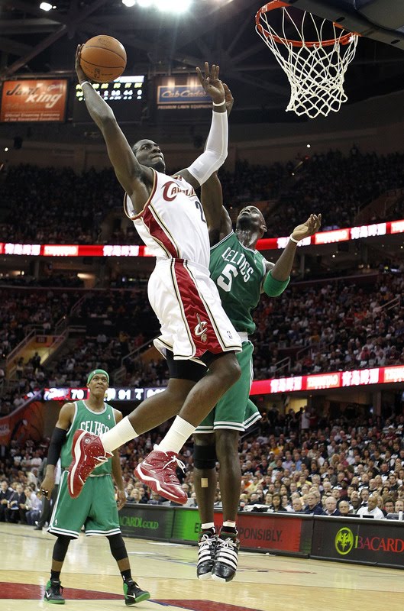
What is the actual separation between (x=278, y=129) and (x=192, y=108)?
34.1 feet

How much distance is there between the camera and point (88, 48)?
199 inches

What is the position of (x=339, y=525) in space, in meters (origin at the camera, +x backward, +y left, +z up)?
(-12.62, -2.22, -3.55)

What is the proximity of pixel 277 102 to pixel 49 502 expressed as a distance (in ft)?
61.4

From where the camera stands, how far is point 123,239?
35.4 meters

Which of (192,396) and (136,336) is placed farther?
(136,336)

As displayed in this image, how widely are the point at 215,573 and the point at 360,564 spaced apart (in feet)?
26.9

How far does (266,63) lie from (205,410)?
26979 mm

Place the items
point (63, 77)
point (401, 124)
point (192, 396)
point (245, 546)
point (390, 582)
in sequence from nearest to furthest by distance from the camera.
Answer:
point (192, 396), point (390, 582), point (245, 546), point (63, 77), point (401, 124)

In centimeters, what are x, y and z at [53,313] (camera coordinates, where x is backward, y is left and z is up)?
(-3603, 686, -37)

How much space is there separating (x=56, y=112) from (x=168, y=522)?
16971 millimetres

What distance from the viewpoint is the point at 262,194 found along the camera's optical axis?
1356 inches

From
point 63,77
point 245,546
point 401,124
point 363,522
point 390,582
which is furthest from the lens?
point 401,124

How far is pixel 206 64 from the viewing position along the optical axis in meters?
4.96

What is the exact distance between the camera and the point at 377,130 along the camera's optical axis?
34062 millimetres

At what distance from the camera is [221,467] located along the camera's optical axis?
504 centimetres

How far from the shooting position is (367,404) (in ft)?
92.0

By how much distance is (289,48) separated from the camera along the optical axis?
9961 mm

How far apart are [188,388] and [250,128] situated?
3348cm

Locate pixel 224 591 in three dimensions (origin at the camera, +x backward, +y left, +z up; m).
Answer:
(-7.02, -0.21, -2.57)

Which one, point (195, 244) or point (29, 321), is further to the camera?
point (29, 321)

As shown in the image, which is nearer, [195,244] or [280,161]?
[195,244]

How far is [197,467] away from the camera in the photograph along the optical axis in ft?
17.4
